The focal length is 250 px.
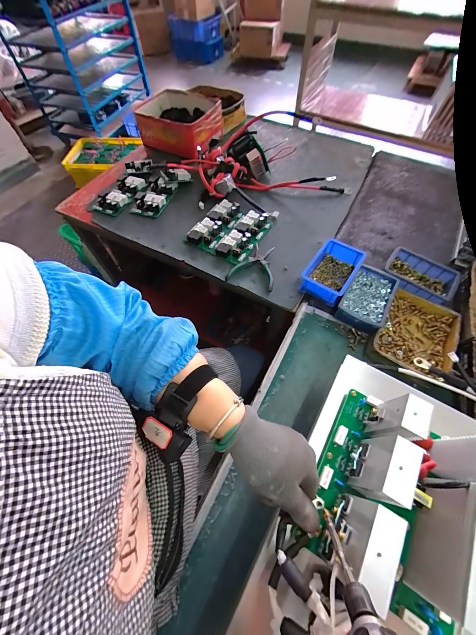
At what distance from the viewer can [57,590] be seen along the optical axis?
0.142 metres

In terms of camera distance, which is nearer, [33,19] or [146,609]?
[146,609]

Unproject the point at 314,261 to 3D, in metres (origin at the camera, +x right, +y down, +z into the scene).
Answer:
(0.178, -0.130, 0.585)

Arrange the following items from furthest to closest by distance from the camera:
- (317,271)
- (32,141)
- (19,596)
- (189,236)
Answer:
1. (32,141)
2. (189,236)
3. (317,271)
4. (19,596)

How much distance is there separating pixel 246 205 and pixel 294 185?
7.27 inches

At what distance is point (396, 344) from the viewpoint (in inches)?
20.27

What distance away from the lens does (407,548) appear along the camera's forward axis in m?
0.269

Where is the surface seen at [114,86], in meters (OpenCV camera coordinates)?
(-0.986, -1.842, 2.006)

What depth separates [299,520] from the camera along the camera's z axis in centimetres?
26.0

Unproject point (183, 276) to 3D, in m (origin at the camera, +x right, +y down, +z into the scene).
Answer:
(-0.265, -0.199, 1.229)

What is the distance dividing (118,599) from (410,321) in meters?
0.623

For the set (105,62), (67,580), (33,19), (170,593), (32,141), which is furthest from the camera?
(32,141)

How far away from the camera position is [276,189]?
0.791 meters

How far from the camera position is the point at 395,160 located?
888 mm

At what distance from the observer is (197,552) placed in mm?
368

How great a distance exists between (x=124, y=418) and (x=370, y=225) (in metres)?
0.785

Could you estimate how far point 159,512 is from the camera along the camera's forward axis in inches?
11.63

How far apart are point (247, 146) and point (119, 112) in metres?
1.908

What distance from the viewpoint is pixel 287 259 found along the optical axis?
2.133 ft

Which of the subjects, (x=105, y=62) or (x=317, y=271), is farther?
(x=105, y=62)

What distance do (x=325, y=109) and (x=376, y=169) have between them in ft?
4.931

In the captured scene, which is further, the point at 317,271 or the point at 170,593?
the point at 317,271

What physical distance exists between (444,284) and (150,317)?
0.651 meters
